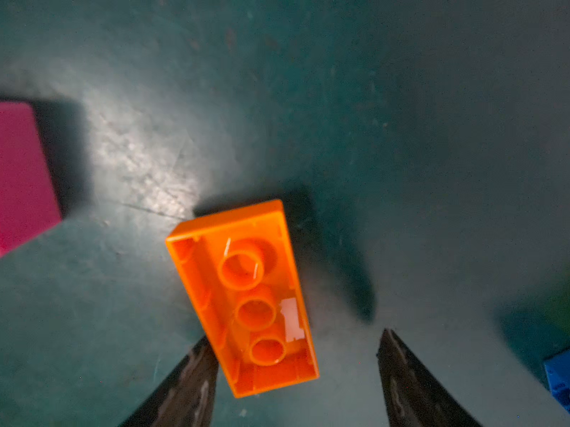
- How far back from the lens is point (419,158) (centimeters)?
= 7.8
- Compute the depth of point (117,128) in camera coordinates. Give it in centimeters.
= 7.0
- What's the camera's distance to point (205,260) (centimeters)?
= 7.9
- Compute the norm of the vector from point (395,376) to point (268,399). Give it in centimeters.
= 6.4
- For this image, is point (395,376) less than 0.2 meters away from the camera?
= yes
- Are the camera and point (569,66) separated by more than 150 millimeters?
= no
